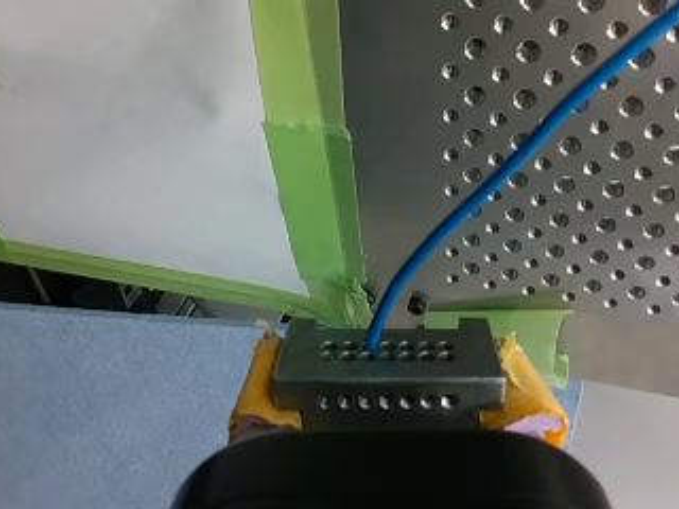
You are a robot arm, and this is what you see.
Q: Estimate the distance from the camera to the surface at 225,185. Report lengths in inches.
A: 14 inches
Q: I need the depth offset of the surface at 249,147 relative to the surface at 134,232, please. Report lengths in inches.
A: -4 inches
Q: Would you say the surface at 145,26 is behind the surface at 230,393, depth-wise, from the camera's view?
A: no
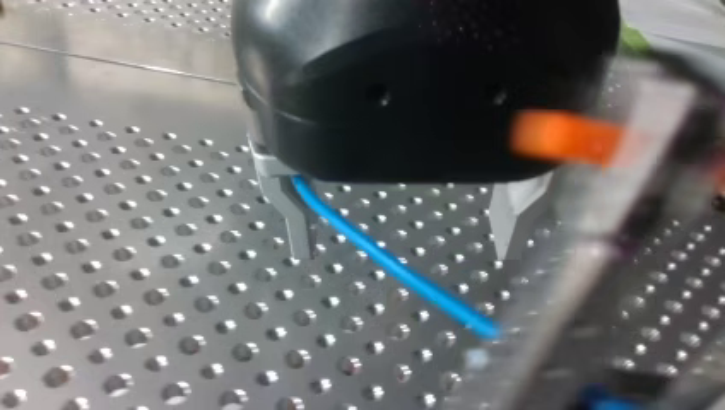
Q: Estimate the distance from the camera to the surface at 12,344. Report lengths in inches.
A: 7 inches
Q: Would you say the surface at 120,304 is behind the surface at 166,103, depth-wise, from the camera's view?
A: no
